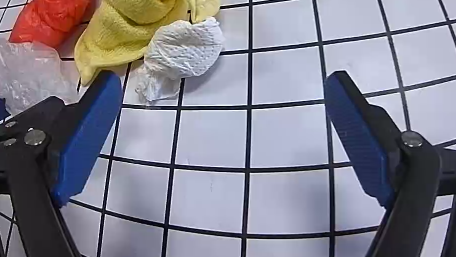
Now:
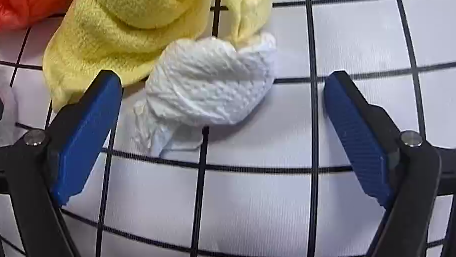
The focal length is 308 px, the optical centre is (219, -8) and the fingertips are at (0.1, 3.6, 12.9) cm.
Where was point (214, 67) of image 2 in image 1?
[180, 35]
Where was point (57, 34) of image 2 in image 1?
[83, 34]
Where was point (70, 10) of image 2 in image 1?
[94, 17]
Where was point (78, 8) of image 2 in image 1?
[100, 12]
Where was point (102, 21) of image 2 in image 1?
[117, 19]
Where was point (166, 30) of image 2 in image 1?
[157, 24]
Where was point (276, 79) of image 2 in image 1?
[225, 51]
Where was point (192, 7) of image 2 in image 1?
[174, 8]
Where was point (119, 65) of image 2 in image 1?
[127, 49]
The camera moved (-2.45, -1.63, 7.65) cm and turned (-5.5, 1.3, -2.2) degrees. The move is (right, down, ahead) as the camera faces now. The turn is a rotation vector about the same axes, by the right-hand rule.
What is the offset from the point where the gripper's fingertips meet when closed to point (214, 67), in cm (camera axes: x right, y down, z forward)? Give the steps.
Same point in image 1: (180, 35)
Lens distortion: small
Corrected for the turn = (180, 35) rotated by (5.5, -1.3, 2.2) degrees = (172, 4)
Disparity in y = 4 - 67 = -63 px
Pixels from centre = 4 - (-8) = 12 px
Depth = (focal length * move down - pixels from centre * move ahead) / disparity = (308 * (-1.63) - 12 * 7.65) / (-63) = (-502.04 - 91.8) / (-63) = -593.84 / (-63) = 9.4 cm
Right of the camera = (x - centre x) * depth / focal length = (214 - 219) * 9.4 / 308 = -0.2 cm
Down from the camera = (y - centre y) * depth / focal length = (67 - (-8)) * 9.4 / 308 = 2.3 cm
From the fingertips = (right, down, depth) - fingertips = (-0.2, 2.3, 9.4) - (0.1, 3.6, 12.9) = (-0.3, -1.3, -3.5) cm
Would closing now pinch that exact spot? no
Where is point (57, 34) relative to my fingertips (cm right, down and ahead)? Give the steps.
Same point in image 1: (83, 34)
Lens distortion: noticeable, but triangulation still works here
Corrected for the turn = (83, 34) rotated by (5.5, -1.3, 2.2) degrees = (75, -1)
Disparity in y = -1 - 34 = -35 px
Pixels from centre = -1 - (-8) = 7 px
Depth = (focal length * move down - pixels from centre * move ahead) / disparity = (308 * (-1.63) - 7 * 7.65) / (-35) = (-502.04 - 53.55) / (-35) = -555.59 / (-35) = 15.9 cm
Right of the camera ≈ -9.4 cm
Down from the camera ≈ 2.4 cm
From the fingertips = (right, down, depth) - fingertips = (-9.4, 2.4, 15.9) - (0.1, 3.6, 12.9) = (-9.5, -1.2, 3.0) cm
Would closing now pinch that exact spot? no
